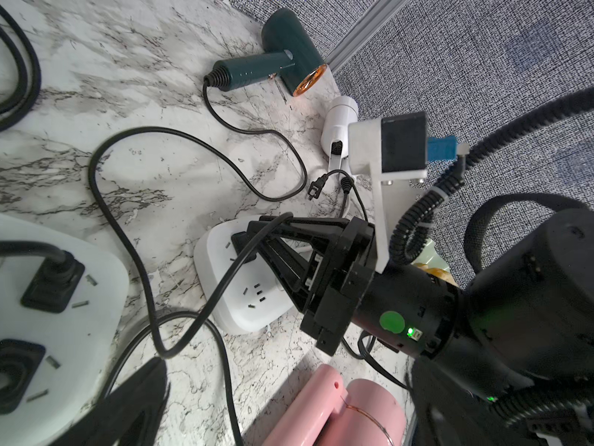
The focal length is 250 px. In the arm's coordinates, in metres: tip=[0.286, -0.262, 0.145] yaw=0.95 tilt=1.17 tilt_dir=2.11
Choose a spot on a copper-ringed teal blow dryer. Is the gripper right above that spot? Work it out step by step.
Copper-ringed teal blow dryer: pixel (292, 59)
Spot straight below the gripper: (158, 377)
Error right in the picture ≈ 0.090 m
Error up in the picture ≈ 0.426 m
Picture right, in the arm's axes = (cos(yaw), sin(yaw)) = (cos(0.95), sin(0.95)) = (0.582, 0.813)
Picture up, in the arm's axes = (-sin(yaw), cos(yaw)) = (-0.813, 0.582)
Move = error right * picture right + error up * picture up = 0.090 * (0.582, 0.813) + 0.426 * (-0.813, 0.582) = (-0.294, 0.321) m
New position = tip + move = (0.286, -0.262) + (-0.294, 0.321) = (-0.008, 0.059) m
Distance to move = sqrt((-0.294)^2 + 0.321^2) = 0.435 m
Lined up (within 0.02 m)? 0.435 >= 0.02, so no
